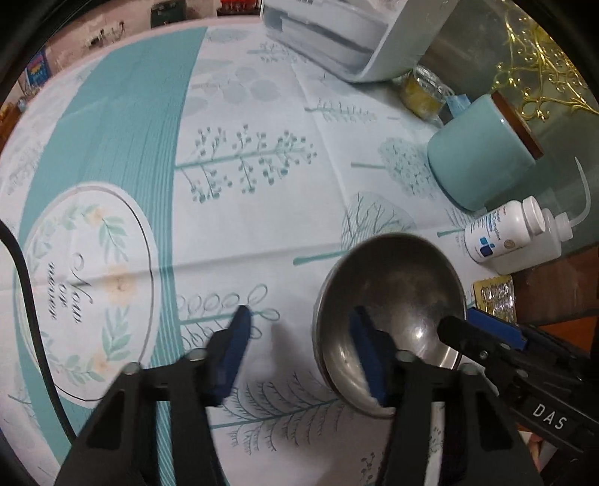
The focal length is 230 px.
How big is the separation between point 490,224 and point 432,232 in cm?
6.5

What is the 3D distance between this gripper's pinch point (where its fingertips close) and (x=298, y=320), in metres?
0.01

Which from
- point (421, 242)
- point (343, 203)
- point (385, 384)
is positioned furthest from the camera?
point (343, 203)

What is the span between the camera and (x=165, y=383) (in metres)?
0.07

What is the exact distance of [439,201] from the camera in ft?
0.67

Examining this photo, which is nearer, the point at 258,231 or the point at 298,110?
the point at 258,231

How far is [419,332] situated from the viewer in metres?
0.12

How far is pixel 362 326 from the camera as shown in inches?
3.54

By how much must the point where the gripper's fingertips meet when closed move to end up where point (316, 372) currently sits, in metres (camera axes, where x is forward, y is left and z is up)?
(0.003, -0.012, -0.041)

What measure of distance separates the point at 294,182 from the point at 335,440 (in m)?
0.19

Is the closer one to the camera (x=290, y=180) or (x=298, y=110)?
(x=290, y=180)

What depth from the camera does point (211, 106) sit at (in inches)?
7.01

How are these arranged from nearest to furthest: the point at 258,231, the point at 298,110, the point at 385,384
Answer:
1. the point at 385,384
2. the point at 258,231
3. the point at 298,110

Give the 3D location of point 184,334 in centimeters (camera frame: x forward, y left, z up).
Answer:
(12.3, 6.9, -4.9)

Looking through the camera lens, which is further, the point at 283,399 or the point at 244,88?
the point at 244,88

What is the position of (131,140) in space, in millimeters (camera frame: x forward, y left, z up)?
(151, 152, 104)

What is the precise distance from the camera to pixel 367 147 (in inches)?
7.91

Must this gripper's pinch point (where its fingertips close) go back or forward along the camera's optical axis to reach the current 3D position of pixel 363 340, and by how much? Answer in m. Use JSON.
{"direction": "back", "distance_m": 0.043}

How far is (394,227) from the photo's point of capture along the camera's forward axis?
0.18m

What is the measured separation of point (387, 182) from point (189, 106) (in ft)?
0.67

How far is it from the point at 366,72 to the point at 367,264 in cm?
23.9

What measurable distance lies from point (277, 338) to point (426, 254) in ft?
0.34

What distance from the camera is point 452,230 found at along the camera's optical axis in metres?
0.20

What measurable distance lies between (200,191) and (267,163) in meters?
0.06

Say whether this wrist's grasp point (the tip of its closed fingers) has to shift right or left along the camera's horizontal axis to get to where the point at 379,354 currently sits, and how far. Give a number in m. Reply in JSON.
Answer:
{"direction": "right", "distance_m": 0.030}

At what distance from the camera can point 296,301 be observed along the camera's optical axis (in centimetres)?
14.5

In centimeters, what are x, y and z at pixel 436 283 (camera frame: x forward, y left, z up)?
(12.0, -8.3, -1.8)
